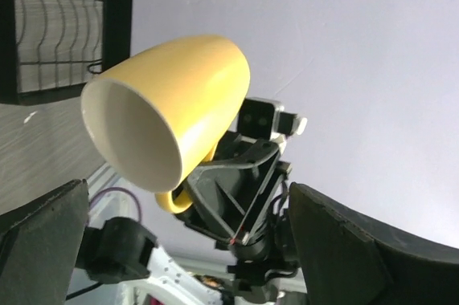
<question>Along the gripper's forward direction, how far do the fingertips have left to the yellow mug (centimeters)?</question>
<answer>5.3 cm</answer>
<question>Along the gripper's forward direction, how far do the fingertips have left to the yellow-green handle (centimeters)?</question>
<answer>4.6 cm</answer>
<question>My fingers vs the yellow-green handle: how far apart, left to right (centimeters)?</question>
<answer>Left: 1.0 cm</answer>
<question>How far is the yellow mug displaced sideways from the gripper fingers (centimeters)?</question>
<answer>Left: 1.4 cm</answer>
